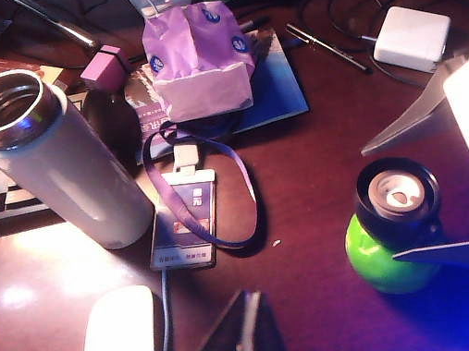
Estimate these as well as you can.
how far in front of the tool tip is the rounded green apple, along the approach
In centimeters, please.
About 17.5 cm

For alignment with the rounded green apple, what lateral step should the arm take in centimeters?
Right 7.8 cm

